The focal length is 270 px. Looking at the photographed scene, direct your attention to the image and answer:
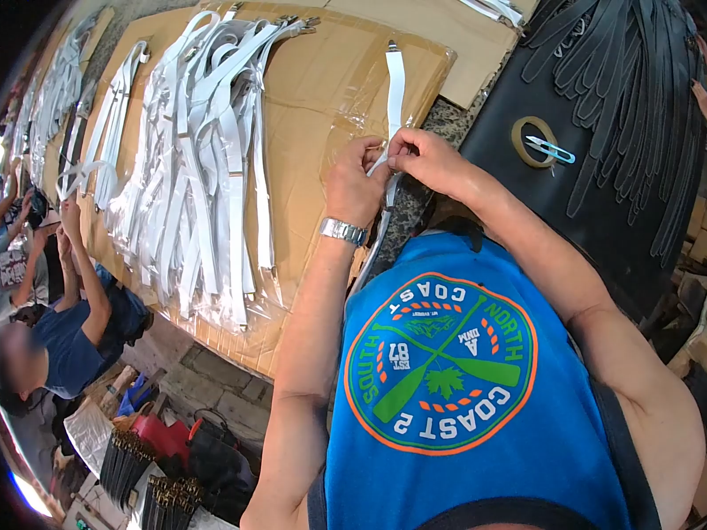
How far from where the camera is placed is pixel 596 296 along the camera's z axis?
22.4 centimetres

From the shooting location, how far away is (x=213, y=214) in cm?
46.3

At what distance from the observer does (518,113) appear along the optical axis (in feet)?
1.283

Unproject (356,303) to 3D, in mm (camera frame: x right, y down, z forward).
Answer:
(4, 49, 346)

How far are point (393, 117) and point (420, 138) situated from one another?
3.52 inches

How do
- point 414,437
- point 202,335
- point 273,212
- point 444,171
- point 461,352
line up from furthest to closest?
point 202,335
point 273,212
point 444,171
point 461,352
point 414,437

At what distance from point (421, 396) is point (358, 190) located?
237 millimetres

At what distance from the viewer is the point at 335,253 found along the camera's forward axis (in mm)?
323

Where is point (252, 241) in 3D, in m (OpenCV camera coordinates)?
(-0.191, -0.045, 0.488)

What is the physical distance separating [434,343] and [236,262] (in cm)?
40.0

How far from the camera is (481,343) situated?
22.3cm

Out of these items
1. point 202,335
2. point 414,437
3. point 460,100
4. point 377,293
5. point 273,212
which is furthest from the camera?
point 202,335

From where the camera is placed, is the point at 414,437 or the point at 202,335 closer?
the point at 414,437

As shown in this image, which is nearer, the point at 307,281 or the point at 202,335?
the point at 307,281

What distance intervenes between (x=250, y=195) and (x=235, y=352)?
38.0 cm

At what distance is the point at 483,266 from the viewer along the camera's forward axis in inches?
11.81

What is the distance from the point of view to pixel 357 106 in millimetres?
382

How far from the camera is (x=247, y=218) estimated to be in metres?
0.472

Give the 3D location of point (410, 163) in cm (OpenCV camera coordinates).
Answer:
(6.8, -12.5, 31.1)

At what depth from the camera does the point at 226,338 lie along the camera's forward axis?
1.910 feet

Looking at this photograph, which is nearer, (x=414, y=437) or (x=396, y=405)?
(x=414, y=437)

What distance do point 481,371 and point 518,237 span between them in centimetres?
16.7

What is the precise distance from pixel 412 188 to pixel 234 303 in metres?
0.411
